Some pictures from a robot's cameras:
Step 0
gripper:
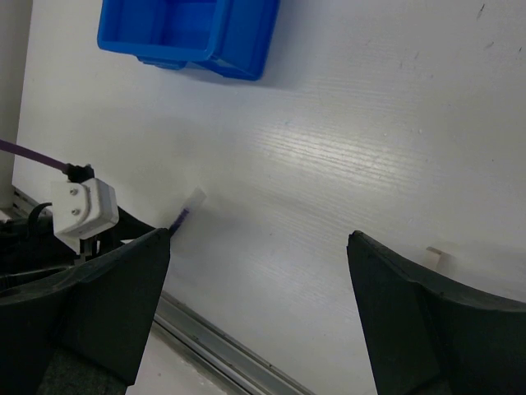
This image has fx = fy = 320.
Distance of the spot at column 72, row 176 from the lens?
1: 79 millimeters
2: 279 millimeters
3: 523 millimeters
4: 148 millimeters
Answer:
2
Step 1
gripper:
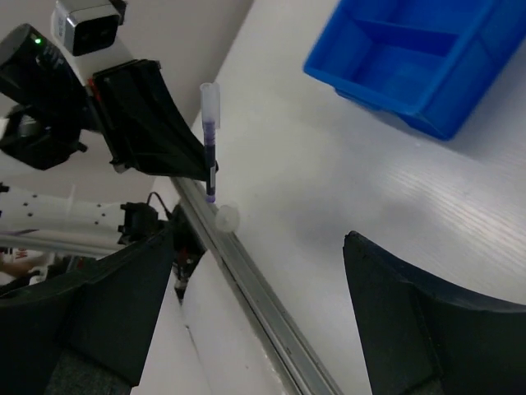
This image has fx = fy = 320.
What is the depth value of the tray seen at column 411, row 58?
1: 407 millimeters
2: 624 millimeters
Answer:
1
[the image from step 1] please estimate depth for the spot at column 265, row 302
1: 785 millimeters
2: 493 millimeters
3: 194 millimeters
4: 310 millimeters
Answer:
2
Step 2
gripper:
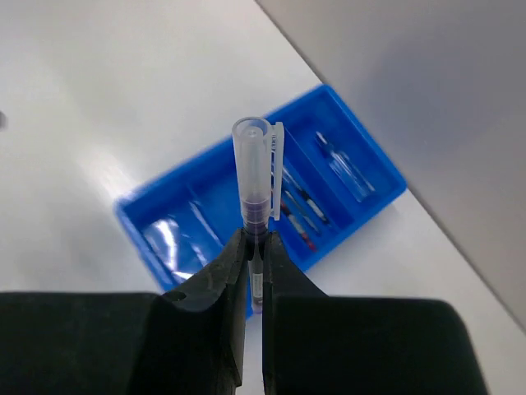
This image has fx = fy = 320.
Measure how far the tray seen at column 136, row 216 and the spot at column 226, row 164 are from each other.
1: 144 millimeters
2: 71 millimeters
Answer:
1
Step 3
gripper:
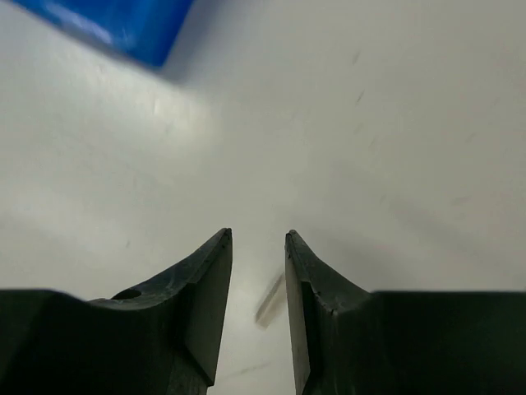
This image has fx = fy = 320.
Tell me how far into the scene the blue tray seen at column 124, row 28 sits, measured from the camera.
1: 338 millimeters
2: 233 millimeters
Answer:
2
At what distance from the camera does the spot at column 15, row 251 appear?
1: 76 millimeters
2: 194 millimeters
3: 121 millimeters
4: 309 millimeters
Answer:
4
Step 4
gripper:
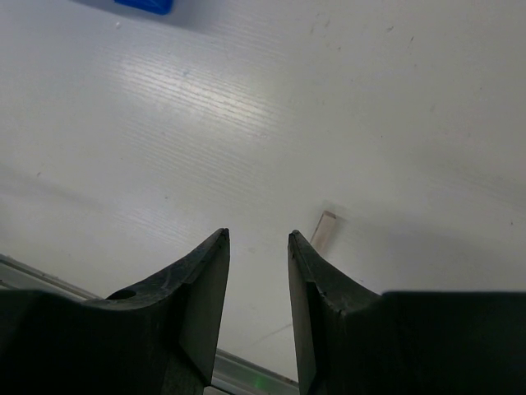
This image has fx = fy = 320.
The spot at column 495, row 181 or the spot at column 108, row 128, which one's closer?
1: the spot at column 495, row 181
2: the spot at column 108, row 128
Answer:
1
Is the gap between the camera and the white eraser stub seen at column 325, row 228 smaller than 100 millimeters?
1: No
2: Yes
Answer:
1
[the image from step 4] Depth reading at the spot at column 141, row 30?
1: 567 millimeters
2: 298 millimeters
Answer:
2
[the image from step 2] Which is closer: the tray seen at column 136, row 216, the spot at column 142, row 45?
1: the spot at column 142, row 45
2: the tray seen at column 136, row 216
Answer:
2
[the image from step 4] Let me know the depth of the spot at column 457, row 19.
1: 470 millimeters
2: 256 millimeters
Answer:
2
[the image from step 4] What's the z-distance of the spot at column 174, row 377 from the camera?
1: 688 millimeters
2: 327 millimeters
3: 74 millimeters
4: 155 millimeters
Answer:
3
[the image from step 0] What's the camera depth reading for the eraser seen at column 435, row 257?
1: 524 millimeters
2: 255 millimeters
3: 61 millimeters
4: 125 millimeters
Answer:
2
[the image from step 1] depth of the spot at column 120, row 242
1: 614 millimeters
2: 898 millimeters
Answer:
1
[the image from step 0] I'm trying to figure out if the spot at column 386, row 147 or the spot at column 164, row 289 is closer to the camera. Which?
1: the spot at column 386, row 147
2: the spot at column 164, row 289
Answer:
1
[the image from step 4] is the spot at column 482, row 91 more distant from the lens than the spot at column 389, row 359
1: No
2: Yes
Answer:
2
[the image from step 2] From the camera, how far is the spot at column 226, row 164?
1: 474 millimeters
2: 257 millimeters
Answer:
1
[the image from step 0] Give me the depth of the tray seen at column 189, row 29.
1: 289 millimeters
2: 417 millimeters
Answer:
2
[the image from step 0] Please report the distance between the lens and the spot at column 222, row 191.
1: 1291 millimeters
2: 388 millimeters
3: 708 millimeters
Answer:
2
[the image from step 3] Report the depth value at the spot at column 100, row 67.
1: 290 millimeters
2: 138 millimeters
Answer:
1
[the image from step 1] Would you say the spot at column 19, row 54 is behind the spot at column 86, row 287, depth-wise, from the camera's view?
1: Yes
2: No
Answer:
1
